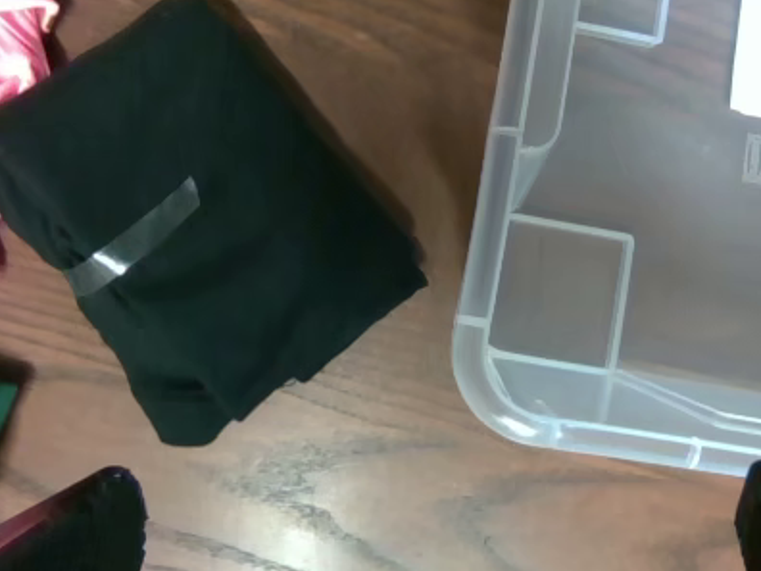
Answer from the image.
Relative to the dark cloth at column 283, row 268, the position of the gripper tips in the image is lower.
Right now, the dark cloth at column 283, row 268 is 18.6 cm from the gripper tips.
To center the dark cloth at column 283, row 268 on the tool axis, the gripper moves 6.1 cm left and 4.2 cm down.
